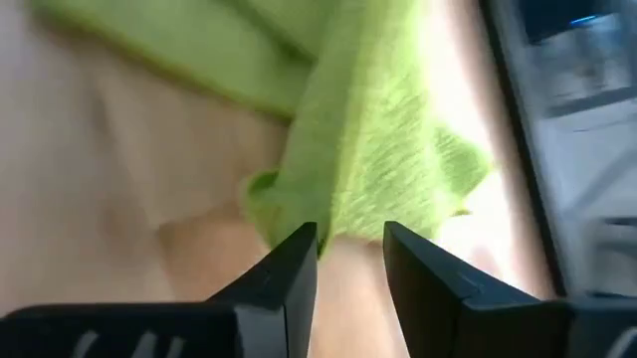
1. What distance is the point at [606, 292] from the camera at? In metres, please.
0.326
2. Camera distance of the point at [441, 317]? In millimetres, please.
66
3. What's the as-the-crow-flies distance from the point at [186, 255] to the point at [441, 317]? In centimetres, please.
9.4
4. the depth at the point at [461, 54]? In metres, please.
0.258
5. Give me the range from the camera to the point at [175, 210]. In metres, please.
0.122
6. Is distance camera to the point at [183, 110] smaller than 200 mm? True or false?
True.
